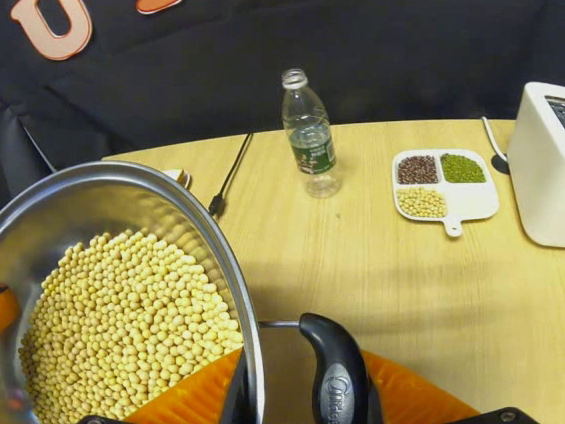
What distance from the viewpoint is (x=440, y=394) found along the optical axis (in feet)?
0.263

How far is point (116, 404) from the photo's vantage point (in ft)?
0.457

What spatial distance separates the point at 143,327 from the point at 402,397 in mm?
151

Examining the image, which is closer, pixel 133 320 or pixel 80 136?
pixel 133 320

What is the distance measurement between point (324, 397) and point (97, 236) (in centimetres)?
20.4

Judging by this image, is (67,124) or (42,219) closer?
(42,219)

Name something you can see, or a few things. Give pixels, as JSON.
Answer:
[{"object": "worktop", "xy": [453, 295]}]

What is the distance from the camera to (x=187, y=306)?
0.176m

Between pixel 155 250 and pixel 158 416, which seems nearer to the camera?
pixel 158 416

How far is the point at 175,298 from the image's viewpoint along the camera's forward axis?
0.182 m

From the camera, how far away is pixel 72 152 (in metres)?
0.629

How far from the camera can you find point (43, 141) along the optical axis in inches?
23.70

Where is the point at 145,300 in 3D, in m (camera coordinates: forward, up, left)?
(0.185, -0.061, 0.085)

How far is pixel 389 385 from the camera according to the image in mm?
91

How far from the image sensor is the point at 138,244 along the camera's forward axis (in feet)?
0.691

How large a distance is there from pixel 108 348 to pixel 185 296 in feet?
0.214

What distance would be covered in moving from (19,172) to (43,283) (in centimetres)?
68.0

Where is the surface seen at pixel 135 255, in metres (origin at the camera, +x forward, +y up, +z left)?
(0.207, -0.032, 0.100)
